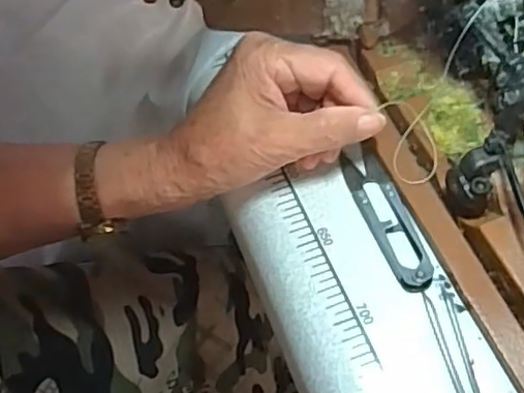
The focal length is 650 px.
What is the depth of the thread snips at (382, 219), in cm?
35.3
